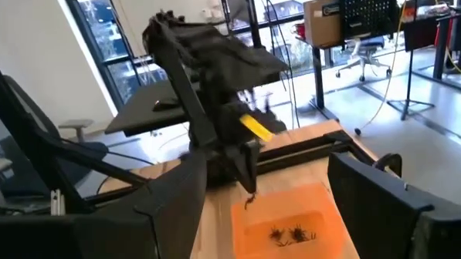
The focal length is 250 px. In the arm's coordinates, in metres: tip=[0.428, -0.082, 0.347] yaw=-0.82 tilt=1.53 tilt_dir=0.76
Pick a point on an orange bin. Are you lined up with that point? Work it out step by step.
Orange bin: pixel (285, 212)
Spot straight below the gripper: below the picture
Gap right in the picture ~ 0.005 m
Gap up in the picture ~ 0.309 m
Picture right, in the arm's axes = (cos(yaw), sin(yaw)) = (cos(-0.82), sin(-0.82)) = (0.682, -0.731)
Picture up, in the arm's axes = (-sin(yaw), cos(yaw)) = (0.731, 0.682)
Move = gap right * picture right + gap up * picture up = 0.005 * (0.682, -0.731) + 0.309 * (0.731, 0.682) = (0.229, 0.207) m
Target = tip + move = (0.428, -0.082) + (0.229, 0.207) = (0.657, 0.125) m
Length of the move = sqrt(0.229**2 + 0.207**2) = 0.309 m
Lined up (within 0.02 m)? 0.309 >= 0.02, so no
